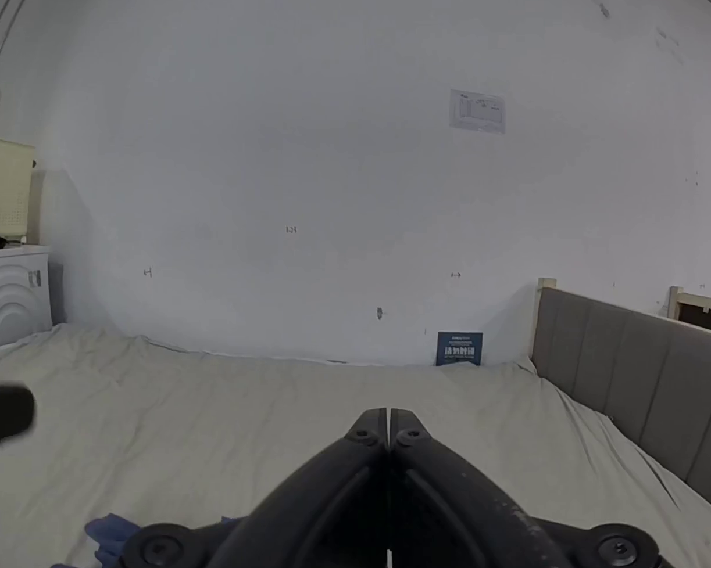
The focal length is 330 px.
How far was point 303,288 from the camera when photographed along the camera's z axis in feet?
3.985

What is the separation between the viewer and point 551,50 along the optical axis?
3.394 ft

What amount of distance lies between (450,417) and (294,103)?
3.906 ft

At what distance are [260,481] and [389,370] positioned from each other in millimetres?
664

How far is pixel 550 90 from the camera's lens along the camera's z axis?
106.3cm

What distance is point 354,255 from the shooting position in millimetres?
1192

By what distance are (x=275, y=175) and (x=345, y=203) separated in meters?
0.288

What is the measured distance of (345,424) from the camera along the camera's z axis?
731mm

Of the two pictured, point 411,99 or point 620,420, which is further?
point 411,99

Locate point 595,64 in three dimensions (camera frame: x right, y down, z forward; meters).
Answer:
(1.084, -1.024, 1.021)

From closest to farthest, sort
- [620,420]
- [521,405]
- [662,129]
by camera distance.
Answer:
1. [620,420]
2. [521,405]
3. [662,129]

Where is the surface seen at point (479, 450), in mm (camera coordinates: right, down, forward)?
(247, 351, 598)

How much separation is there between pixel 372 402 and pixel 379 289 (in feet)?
1.499

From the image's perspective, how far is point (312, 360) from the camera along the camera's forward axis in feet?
4.001

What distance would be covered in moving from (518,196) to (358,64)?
2.677 ft

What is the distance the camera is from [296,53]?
110.9 cm

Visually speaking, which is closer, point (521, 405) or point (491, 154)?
point (521, 405)

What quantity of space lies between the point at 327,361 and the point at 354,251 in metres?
0.416

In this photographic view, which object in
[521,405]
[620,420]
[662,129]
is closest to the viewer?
[620,420]

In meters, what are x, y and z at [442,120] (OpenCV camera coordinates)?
(0.316, -0.618, 1.115)

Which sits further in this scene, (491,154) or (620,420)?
(491,154)

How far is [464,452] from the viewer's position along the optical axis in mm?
600

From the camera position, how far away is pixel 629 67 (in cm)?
99.9
